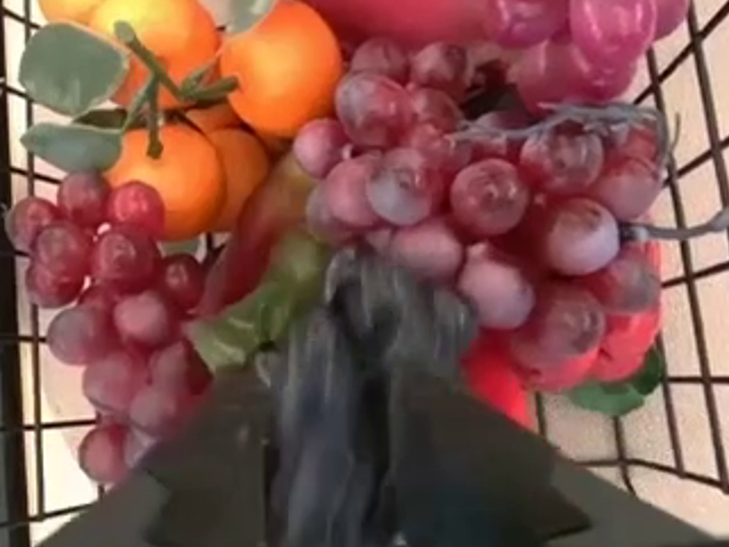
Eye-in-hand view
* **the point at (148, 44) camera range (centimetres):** 22.1
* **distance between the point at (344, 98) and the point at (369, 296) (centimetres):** 5.8
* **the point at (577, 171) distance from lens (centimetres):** 18.1
